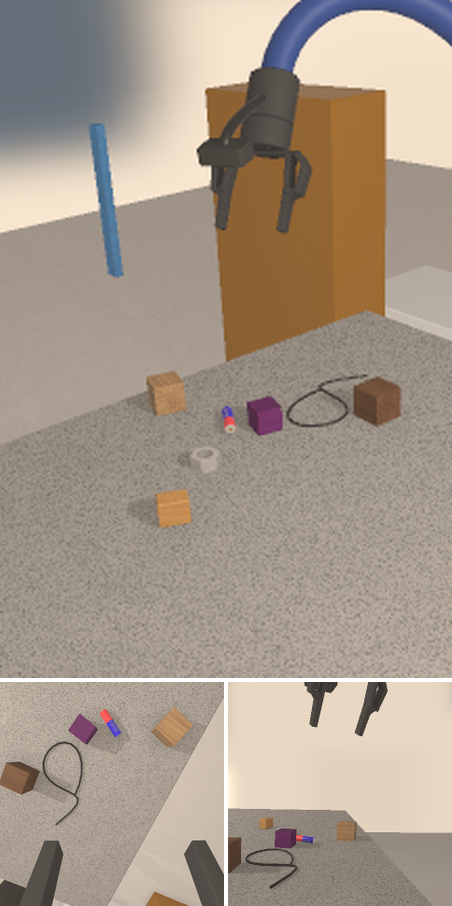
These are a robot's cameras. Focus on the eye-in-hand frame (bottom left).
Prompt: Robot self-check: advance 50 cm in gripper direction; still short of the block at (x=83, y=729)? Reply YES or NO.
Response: NO.

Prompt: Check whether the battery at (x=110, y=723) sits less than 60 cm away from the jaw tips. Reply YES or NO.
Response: YES.

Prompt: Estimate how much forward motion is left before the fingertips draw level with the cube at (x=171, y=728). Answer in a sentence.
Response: Projected onto the approach axis, the distance from the fingertips to the cube at (x=171, y=728) comes to 21.4 cm.

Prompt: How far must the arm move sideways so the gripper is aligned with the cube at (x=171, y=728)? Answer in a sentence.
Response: Relative to the jaws, the side-to-side position of the cube at (x=171, y=728) is 9.0 cm right.

